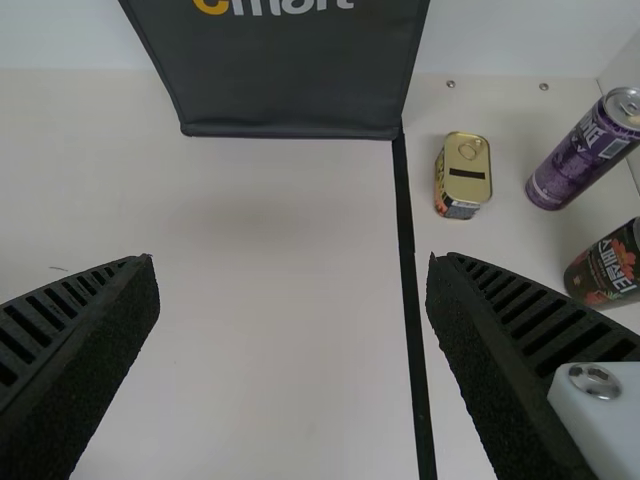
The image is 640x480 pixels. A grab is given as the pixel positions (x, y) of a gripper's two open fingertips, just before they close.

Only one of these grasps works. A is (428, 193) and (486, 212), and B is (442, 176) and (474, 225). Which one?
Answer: A

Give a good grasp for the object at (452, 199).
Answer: [[423, 167], [492, 175]]

